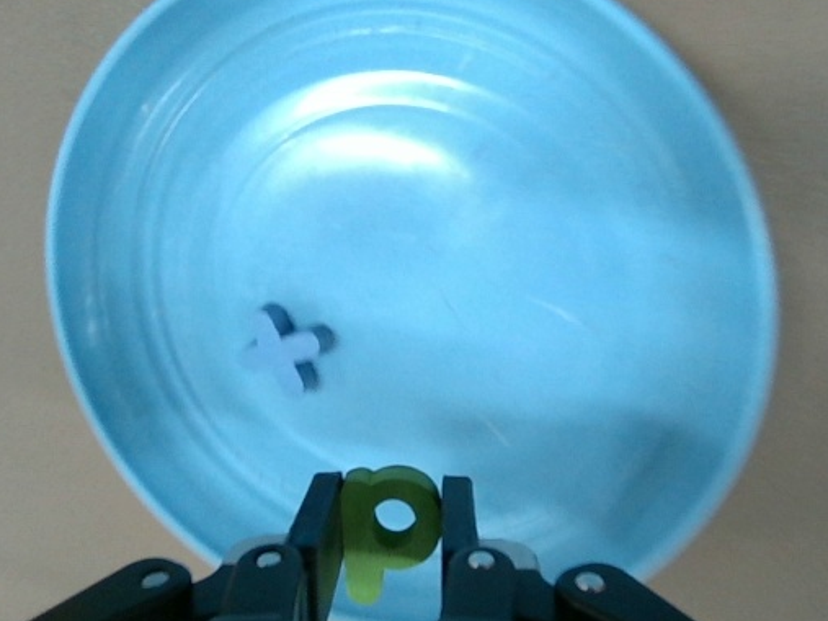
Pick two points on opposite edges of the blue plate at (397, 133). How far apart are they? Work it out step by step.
Real size ≈ 19.2 cm
Opposite edges: (50, 228), (771, 263)
Size in pixels = sqrt((771 - 50)^2 + (263 - 228)^2) = 722 px
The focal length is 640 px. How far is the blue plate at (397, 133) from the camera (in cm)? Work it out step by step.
Depth = focal length * real size / size in pixels = 640 * 19.2 / 722 = 17.0 cm
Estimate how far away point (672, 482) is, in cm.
17.3
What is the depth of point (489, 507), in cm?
19.9
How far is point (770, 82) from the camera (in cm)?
15.5
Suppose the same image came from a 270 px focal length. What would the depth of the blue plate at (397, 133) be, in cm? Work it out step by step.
Depth = focal length * real size / size in pixels = 270 * 19.2 / 722 = 7.2 cm
